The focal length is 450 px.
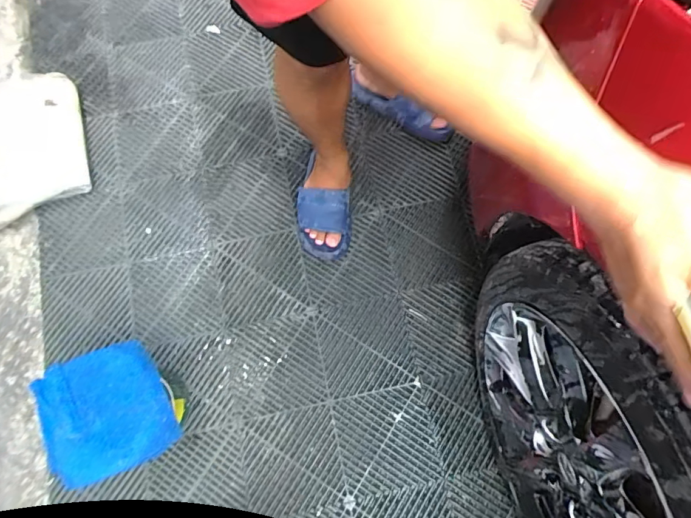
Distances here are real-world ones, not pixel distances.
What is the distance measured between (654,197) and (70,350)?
1138 mm

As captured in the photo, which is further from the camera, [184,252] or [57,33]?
[57,33]

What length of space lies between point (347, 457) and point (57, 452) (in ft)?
1.754

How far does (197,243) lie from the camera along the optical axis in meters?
1.083

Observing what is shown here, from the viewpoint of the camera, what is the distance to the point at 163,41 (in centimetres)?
121.9

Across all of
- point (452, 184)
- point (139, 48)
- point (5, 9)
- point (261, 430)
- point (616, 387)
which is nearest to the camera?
point (616, 387)

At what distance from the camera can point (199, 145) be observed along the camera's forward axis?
1134 mm

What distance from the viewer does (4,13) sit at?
1.355 meters

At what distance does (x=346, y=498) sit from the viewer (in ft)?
3.082

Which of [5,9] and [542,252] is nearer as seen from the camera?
[542,252]

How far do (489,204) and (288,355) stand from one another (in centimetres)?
54.7

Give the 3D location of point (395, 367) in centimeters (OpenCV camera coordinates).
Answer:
(11.1, 23.9, 99.8)

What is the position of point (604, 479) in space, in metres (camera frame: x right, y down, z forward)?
(0.313, 0.266, 0.546)

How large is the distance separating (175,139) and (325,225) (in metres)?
0.459

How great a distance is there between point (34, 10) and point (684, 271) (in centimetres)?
163.2

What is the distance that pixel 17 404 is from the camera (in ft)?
3.444

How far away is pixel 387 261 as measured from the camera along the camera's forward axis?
1.051 meters

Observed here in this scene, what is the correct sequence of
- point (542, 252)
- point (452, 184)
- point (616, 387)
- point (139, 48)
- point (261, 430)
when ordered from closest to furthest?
point (616, 387) → point (542, 252) → point (261, 430) → point (452, 184) → point (139, 48)

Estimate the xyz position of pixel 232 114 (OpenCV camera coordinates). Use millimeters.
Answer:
(-288, -369, 1155)

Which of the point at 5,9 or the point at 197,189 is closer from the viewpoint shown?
the point at 197,189

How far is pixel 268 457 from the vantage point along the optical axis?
0.966 meters

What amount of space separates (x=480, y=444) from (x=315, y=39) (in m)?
0.841

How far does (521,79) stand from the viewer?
10.49 inches
